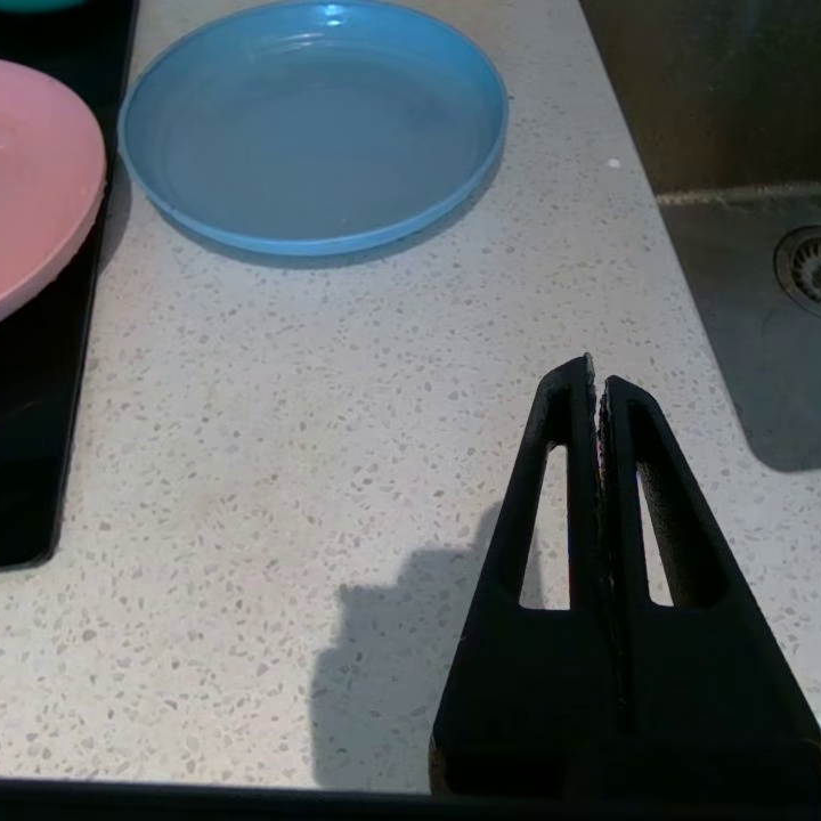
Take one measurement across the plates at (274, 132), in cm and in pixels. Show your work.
Physical size ≈ 18.7 cm
Endpoints: (119, 132), (506, 132)
Size in pixels = 506 − 119 = 387 px
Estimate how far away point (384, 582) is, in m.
0.275
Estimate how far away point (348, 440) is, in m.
0.304
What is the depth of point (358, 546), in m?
0.281
